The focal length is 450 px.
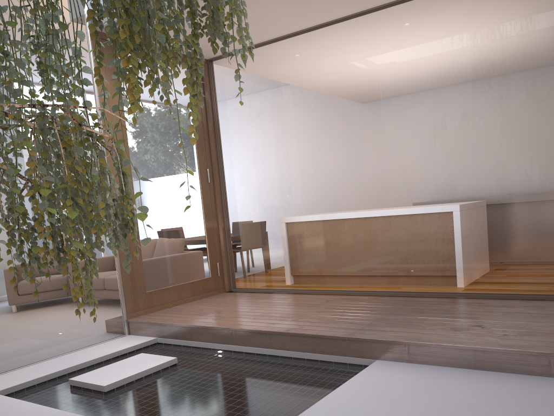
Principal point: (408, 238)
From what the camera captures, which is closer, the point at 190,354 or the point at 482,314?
the point at 482,314

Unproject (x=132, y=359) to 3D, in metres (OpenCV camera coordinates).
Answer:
(-1.95, 0.87, 3.28)

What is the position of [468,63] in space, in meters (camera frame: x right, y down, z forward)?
(0.46, -1.36, 3.52)

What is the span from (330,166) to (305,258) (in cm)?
94

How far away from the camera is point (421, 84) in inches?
146

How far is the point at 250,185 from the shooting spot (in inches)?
184

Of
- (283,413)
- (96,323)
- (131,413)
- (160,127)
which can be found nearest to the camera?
(283,413)

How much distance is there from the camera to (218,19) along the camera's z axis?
134cm

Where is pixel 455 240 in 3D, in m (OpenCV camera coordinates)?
(0.41, 0.02, 3.74)

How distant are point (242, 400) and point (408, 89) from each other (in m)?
2.63

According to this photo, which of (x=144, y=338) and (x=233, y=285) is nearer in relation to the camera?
(x=144, y=338)

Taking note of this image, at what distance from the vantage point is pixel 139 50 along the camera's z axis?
1406mm

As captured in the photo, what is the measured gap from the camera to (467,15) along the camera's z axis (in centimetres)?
348

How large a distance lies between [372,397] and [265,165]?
3.01 m

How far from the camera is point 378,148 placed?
13.0ft

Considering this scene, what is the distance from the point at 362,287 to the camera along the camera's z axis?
420cm

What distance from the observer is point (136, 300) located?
13.4 ft

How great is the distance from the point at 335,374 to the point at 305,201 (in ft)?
6.78

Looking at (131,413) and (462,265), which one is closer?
(131,413)

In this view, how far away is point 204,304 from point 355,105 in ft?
7.69

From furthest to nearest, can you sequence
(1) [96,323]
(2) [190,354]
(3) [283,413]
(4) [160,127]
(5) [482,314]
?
1. (4) [160,127]
2. (1) [96,323]
3. (2) [190,354]
4. (5) [482,314]
5. (3) [283,413]

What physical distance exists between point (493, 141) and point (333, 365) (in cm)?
200

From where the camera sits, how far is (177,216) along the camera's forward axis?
4.45 meters
